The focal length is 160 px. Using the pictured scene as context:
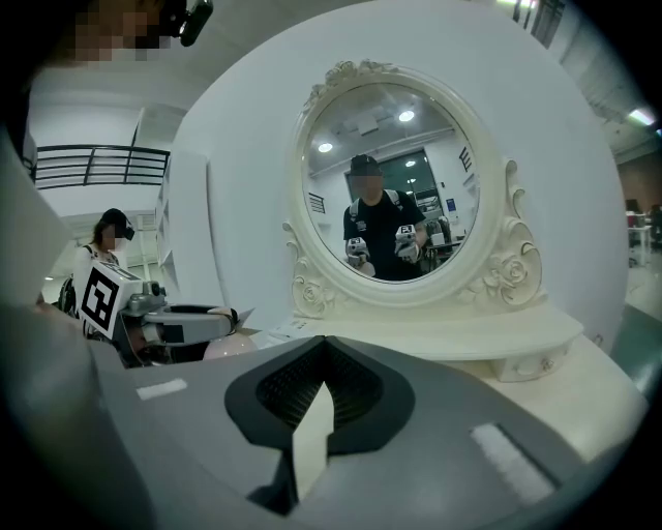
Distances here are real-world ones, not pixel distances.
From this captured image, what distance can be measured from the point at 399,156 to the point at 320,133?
9.84 inches

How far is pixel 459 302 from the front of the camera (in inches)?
11.00

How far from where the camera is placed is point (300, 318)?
48.4cm

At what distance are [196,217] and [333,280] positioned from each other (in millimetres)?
937

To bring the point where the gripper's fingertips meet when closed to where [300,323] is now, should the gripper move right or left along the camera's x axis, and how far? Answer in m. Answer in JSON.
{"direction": "left", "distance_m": 0.083}

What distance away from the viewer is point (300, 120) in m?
0.375

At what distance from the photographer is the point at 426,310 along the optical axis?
1.031 feet

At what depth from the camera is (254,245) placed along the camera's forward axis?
0.614 m

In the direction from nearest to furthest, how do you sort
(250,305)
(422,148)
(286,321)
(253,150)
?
(422,148)
(286,321)
(253,150)
(250,305)

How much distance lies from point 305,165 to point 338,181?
12.8 centimetres

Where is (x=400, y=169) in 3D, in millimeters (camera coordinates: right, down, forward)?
(169, -223, 326)

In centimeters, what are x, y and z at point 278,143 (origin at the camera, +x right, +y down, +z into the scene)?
(-18.7, -42.9, 47.1)

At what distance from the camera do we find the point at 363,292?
37.1cm

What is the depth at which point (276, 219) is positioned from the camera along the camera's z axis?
1.709 feet

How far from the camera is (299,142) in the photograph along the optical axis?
398mm

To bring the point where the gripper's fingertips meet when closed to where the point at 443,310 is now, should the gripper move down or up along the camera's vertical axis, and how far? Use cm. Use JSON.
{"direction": "down", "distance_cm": 5.4}

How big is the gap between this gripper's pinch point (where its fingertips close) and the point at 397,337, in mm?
268

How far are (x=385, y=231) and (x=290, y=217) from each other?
27.1 centimetres

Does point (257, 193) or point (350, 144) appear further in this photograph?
point (257, 193)

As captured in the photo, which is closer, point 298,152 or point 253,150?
point 298,152

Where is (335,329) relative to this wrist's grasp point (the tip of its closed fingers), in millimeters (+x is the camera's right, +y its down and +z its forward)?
(21, 127, 290)

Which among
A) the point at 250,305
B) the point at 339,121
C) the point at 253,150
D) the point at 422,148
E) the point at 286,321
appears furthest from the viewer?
the point at 250,305

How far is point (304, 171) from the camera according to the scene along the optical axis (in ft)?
1.434

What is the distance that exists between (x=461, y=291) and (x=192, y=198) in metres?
1.292

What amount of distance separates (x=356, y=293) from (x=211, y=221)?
3.234 ft

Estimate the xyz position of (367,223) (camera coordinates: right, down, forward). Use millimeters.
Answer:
(95, -99, 386)

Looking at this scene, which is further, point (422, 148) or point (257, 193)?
point (257, 193)
